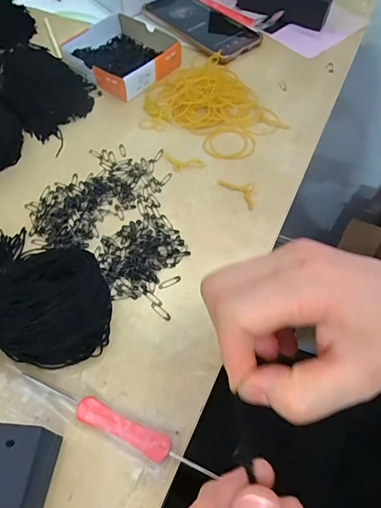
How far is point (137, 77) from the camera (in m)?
0.45
